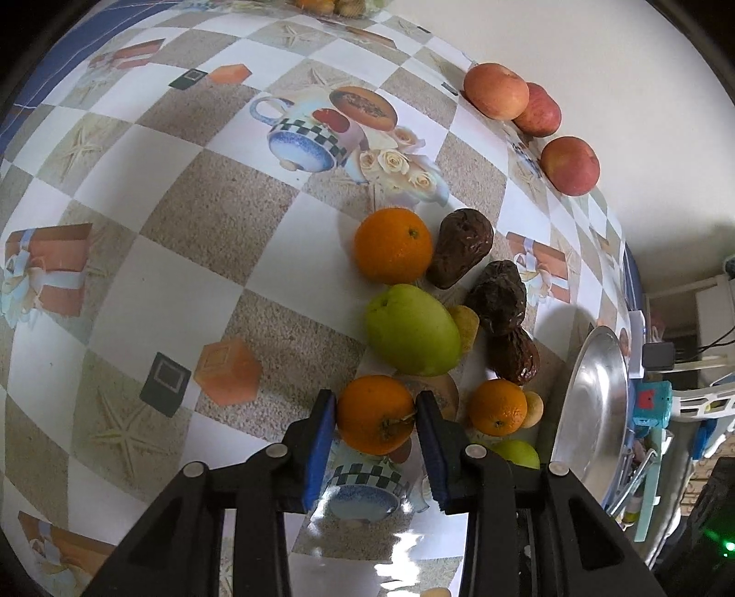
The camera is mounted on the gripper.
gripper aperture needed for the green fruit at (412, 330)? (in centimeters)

3.4

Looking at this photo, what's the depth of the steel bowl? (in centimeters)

24.3

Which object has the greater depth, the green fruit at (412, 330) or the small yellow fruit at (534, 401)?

small yellow fruit

